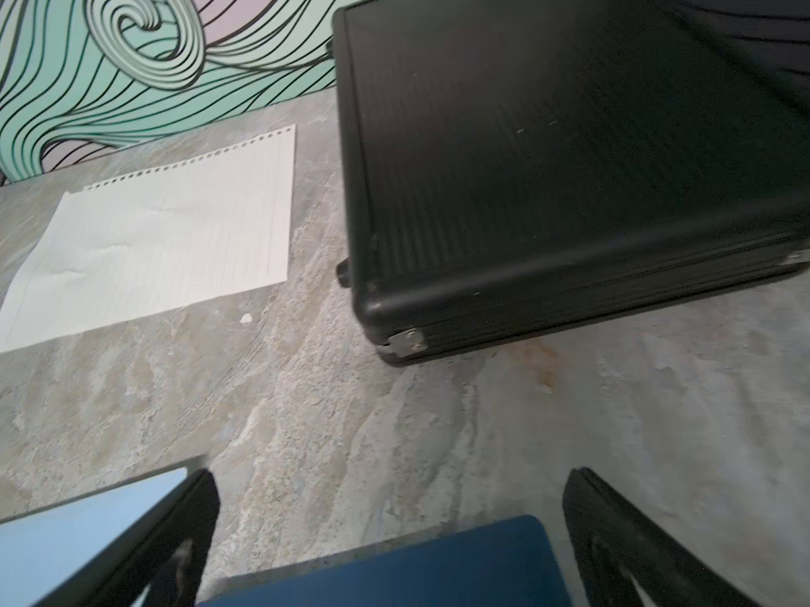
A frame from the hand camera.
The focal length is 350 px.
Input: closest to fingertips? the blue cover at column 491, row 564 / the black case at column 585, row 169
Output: The blue cover
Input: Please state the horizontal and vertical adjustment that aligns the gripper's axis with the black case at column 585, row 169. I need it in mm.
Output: 88mm right, 64mm up
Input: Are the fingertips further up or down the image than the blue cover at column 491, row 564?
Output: Up
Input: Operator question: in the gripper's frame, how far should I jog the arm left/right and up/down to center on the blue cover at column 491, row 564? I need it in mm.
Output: 43mm right, 65mm down
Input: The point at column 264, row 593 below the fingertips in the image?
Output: Yes
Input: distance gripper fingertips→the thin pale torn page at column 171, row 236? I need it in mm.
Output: 281mm
